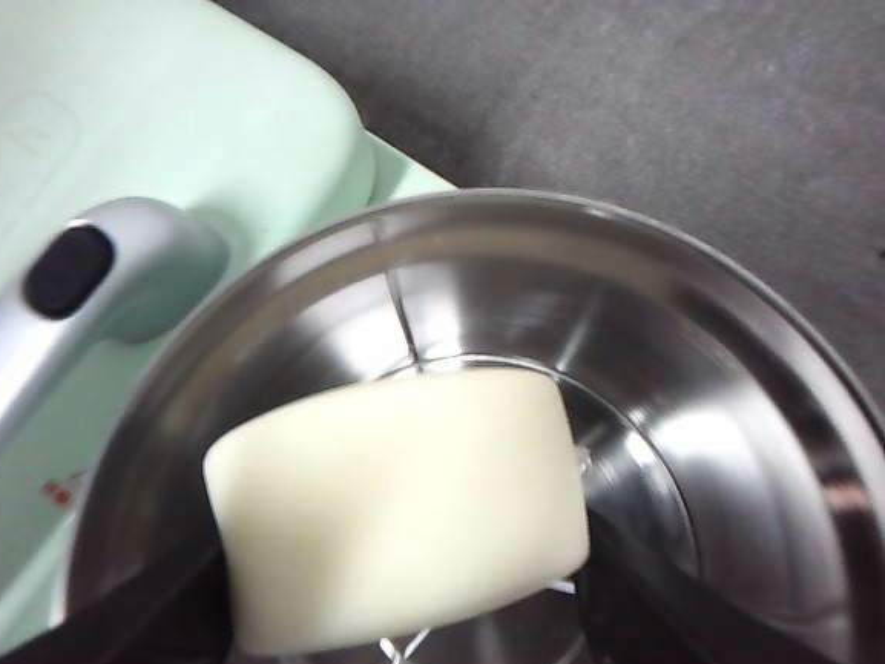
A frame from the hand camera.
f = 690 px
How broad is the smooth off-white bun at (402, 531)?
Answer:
3.9 cm wide.
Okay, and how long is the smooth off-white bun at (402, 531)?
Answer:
5.9 cm end to end.
